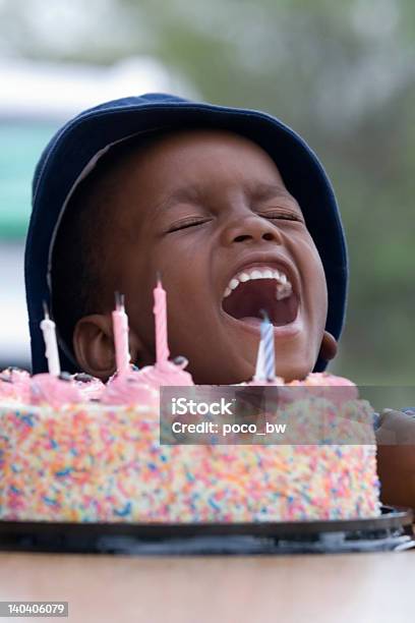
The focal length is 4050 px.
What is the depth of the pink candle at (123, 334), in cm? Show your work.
Opposite edges: (118, 293), (124, 374)
True span ≈ 5.2 cm
Span in the image = √((124 - 118)² + (374 - 293)²) = 81 px
Depth = focal length · true span / span in the image = 4050 · 5.2 / 81 = 260.0 cm
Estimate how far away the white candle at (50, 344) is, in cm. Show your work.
Opposite edges: (44, 302), (54, 376)
True span ≈ 4.8 cm
Span in the image = √((54 - 44)² + (376 - 302)²) = 75 px
Depth = focal length · true span / span in the image = 4050 · 4.8 / 75 = 259.2 cm
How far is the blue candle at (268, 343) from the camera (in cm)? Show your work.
Opposite edges: (266, 313), (270, 381)
True span ≈ 4.4 cm
Span in the image = √((270 - 266)² + (381 - 313)²) = 68 px
Depth = focal length · true span / span in the image = 4050 · 4.4 / 68 = 262.1 cm
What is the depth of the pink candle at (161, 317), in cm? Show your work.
Opposite edges: (158, 279), (163, 364)
True span ≈ 5.5 cm
Span in the image = √((163 - 158)² + (364 - 279)²) = 85 px
Depth = focal length · true span / span in the image = 4050 · 5.5 / 85 = 262.1 cm
